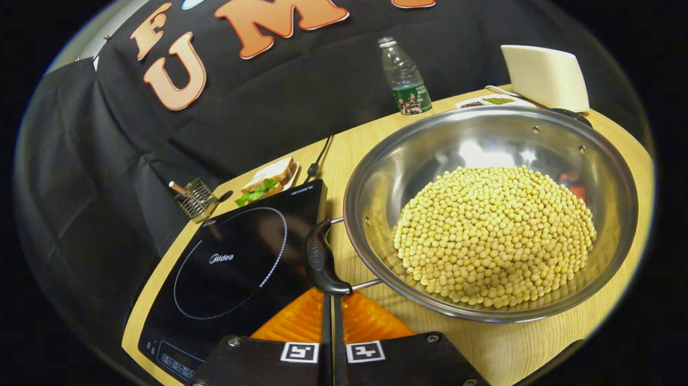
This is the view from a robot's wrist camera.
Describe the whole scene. A gripper with orange fingers holds the black handle of a shiny metal pan filled with pale yellow beans. Beside it is a black Midea cooktop, with bread and greens, a small wire basket and a clear bottle with a green label nearby. Behind them hangs a dark cloth with large orange letters.
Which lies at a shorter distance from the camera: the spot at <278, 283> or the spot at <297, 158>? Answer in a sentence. Comparing the spot at <278, 283> and the spot at <297, 158>, the smaller distance from the camera belongs to the spot at <278, 283>.
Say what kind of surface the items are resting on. They are on a light wooden tabletop.
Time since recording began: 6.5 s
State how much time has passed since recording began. 6.5 s
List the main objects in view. Cooktop, metal pan, soybean-like beans, bottle, bread, wire basket
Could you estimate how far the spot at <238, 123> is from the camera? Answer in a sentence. The spot at <238, 123> has a depth from the camera of 61.0 cm.
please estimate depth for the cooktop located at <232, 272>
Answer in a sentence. In this image, the depth of the cooktop located at <232, 272> is roughly 19.2 cm.
